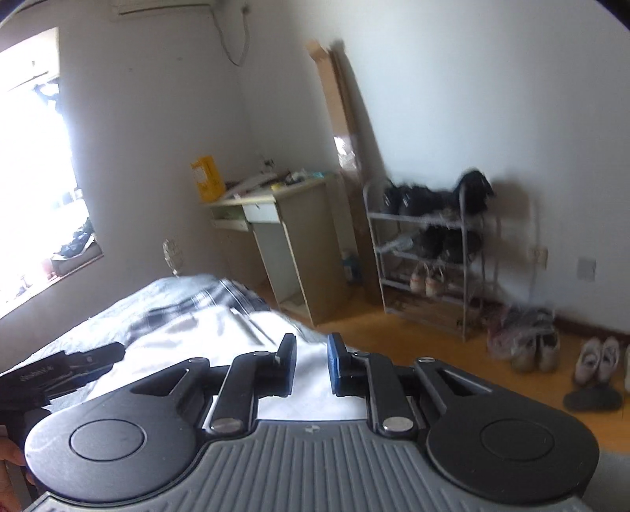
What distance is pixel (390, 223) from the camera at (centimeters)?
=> ~136.6 centimeters
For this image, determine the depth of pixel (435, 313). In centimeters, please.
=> ~134.6 centimeters
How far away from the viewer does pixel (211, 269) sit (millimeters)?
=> ~1943 millimeters
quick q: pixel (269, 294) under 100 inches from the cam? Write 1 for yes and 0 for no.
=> 1
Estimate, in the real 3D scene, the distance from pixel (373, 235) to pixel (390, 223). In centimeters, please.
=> ~11.5 centimeters
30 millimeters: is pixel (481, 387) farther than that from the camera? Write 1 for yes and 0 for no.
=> 1
